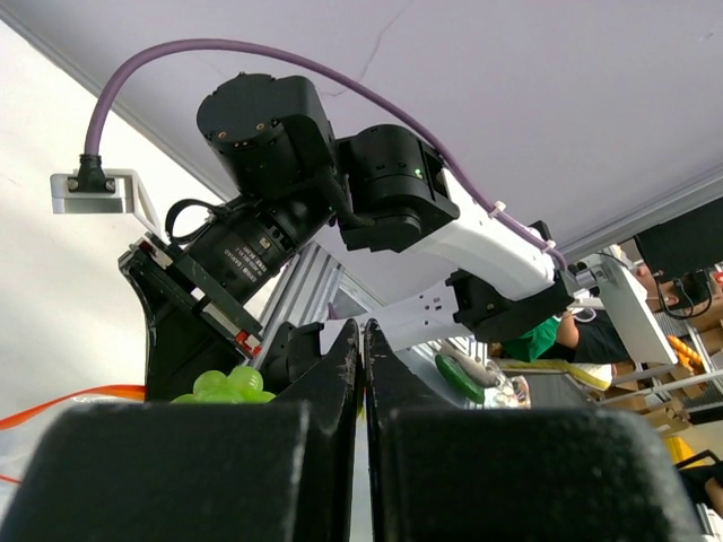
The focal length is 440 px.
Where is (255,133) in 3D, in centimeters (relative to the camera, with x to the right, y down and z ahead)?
(-5.8, -7.3, 23.8)

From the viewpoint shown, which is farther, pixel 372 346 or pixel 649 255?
pixel 649 255

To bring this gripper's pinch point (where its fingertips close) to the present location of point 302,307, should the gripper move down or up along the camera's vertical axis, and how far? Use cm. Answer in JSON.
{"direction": "down", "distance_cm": 5.2}

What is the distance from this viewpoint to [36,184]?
0.570 meters

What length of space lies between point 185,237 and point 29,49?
2.024ft

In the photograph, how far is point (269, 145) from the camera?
0.245 meters

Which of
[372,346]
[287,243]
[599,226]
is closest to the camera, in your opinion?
[372,346]

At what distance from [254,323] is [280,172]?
3.98 inches

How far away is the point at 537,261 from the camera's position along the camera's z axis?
0.404 metres

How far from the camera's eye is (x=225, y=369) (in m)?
0.299

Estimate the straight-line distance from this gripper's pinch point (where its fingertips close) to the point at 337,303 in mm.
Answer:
725

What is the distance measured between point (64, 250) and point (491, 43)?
2.074 ft

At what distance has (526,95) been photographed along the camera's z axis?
0.649m

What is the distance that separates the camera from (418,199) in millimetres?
287

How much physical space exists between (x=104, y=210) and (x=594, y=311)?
171.0 cm

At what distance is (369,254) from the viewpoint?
90.5 cm

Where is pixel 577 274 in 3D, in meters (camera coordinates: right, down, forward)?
(0.510, 0.014, 1.035)

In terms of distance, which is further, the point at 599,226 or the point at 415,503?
the point at 599,226

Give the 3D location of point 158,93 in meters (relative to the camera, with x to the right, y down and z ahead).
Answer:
(-0.331, -0.285, 0.710)

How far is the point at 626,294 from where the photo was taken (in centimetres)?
94.9

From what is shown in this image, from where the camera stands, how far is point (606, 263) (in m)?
0.974

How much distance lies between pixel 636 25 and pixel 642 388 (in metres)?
3.967

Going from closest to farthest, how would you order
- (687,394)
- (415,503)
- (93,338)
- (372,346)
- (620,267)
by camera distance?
1. (415,503)
2. (372,346)
3. (93,338)
4. (620,267)
5. (687,394)

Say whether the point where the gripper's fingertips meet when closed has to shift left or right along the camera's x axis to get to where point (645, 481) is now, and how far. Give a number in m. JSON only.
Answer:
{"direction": "right", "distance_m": 0.022}

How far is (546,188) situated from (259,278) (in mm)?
609

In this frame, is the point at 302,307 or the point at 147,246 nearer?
the point at 147,246

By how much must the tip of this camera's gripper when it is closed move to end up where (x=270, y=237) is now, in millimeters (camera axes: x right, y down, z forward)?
(-60, -39, 144)
